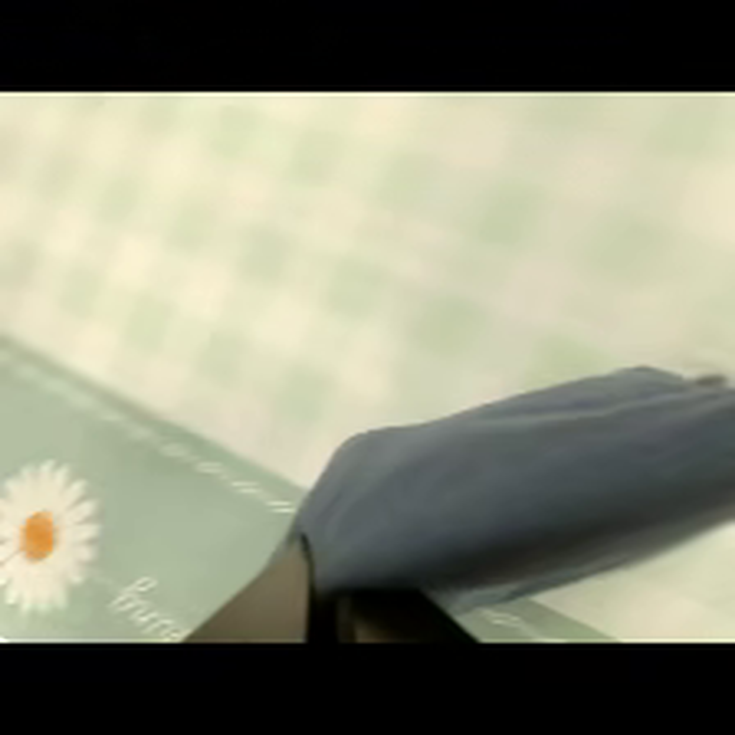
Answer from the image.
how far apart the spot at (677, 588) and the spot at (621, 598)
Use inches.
about 1 inch
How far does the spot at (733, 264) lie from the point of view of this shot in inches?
about 16 inches
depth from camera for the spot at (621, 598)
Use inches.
about 17 inches
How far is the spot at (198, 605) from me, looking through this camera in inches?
about 21 inches
